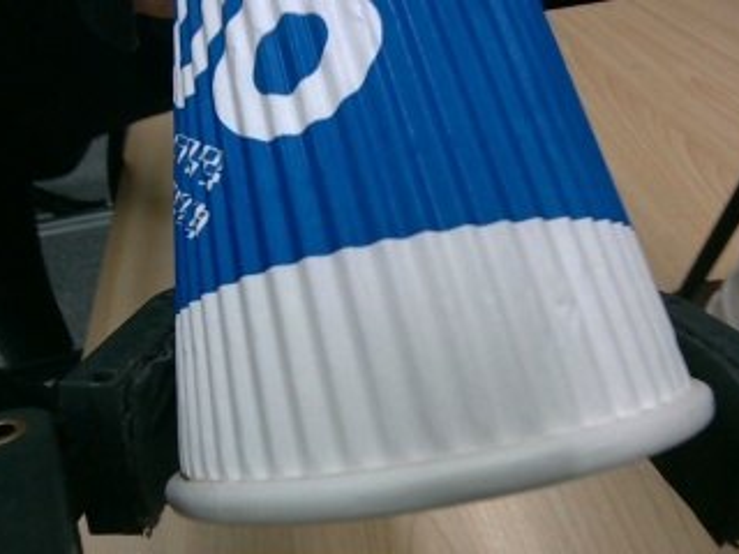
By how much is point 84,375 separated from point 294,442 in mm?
31

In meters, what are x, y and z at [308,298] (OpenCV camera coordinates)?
(-0.006, 0.002, 0.052)

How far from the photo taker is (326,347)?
0.051 m

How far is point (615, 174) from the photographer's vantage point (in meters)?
0.299

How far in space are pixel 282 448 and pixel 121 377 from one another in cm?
2.6

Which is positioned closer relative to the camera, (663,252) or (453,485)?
(453,485)

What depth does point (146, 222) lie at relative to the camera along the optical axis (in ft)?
0.968

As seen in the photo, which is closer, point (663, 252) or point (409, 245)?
point (409, 245)

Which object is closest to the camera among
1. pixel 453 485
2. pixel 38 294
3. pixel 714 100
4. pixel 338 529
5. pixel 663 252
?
pixel 453 485

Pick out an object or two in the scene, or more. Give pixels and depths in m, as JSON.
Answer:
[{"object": "cup", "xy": [398, 231], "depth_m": 0.052}]

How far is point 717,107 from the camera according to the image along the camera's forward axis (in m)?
0.343

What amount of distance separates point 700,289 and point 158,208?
281 millimetres

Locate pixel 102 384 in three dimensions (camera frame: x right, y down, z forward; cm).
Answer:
(-3.3, 1.3, 6.1)

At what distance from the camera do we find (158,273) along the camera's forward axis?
264mm

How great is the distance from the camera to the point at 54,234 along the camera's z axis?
116.3 centimetres

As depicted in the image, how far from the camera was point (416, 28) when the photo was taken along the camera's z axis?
5.3 centimetres

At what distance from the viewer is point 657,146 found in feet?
1.035

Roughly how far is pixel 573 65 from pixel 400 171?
41.1 cm
